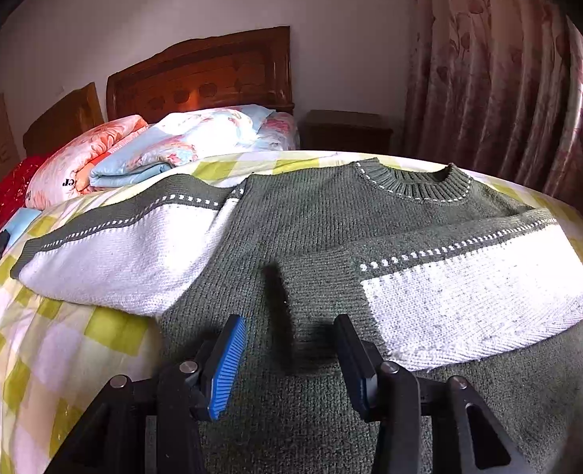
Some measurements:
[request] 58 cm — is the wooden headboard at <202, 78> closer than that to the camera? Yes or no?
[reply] no
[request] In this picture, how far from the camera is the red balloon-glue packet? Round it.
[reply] There isn't a red balloon-glue packet in this view.
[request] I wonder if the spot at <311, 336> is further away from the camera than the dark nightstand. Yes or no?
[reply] no
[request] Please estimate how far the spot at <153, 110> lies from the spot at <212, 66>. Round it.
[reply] 55 cm
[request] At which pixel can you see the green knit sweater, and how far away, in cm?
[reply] <309, 233>, 19 cm
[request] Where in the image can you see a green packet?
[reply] I can't spot any green packet.
